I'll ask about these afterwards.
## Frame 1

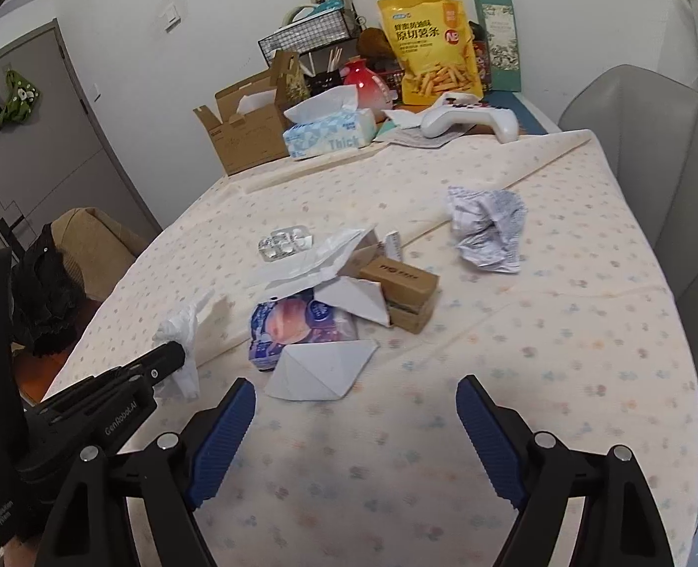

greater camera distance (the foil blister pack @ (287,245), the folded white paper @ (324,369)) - the foil blister pack
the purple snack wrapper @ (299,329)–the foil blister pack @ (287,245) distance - 0.099 m
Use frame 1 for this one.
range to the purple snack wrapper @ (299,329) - 0.207 m
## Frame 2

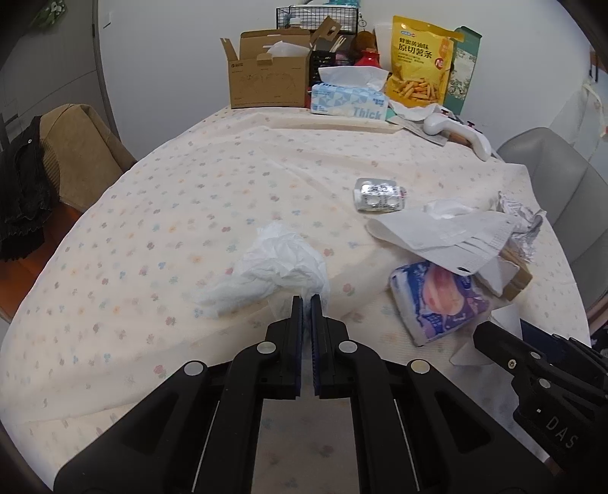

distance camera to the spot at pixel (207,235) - 0.185 m
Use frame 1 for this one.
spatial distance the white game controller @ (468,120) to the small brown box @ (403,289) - 0.361 m
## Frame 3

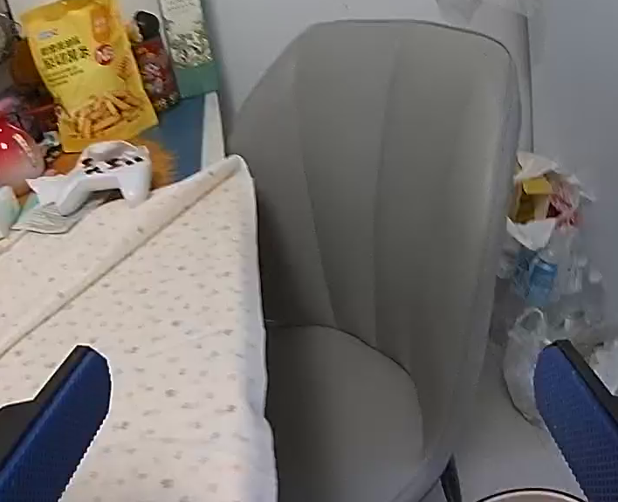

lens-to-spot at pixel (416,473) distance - 0.628 m
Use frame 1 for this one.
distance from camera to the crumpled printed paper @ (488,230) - 0.206 m
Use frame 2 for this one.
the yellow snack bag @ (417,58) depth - 0.434 m
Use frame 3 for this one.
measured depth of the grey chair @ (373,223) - 0.729 m
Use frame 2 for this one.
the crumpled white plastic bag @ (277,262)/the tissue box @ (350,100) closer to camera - the crumpled white plastic bag
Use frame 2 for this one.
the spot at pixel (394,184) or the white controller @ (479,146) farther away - the white controller @ (479,146)
